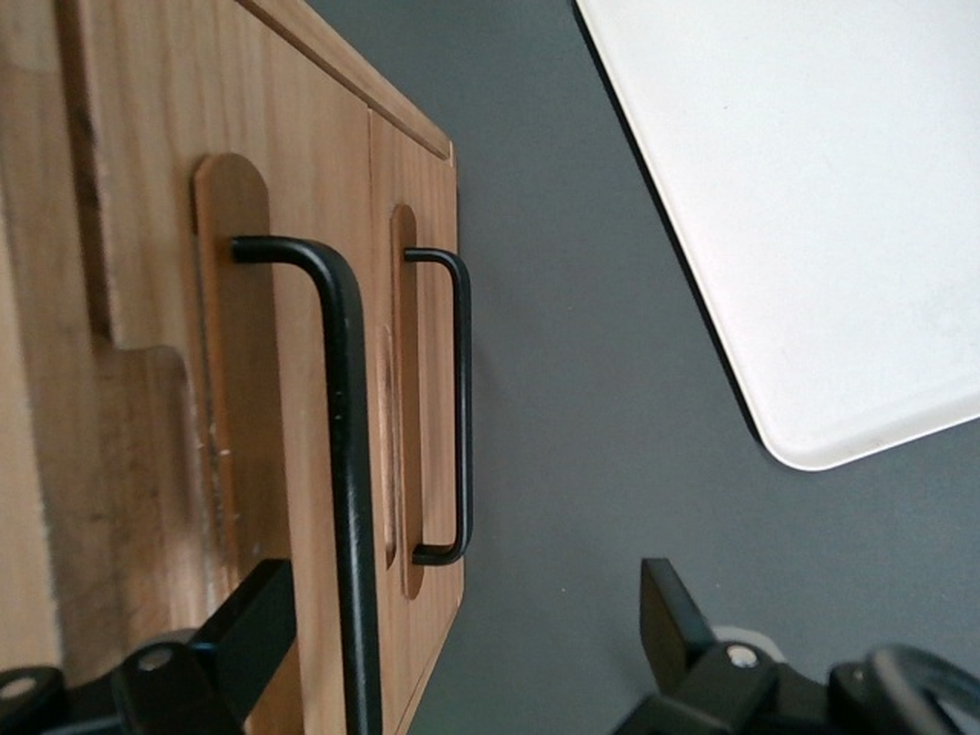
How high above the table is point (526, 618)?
around 0 millimetres
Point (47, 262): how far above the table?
around 327 millimetres
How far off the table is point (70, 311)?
around 323 millimetres
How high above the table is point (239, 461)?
around 283 millimetres
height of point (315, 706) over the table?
around 257 millimetres
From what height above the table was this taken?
around 420 millimetres
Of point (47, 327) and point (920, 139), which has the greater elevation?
point (47, 327)
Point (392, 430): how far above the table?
around 157 millimetres
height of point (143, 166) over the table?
around 302 millimetres
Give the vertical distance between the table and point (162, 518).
around 307 millimetres
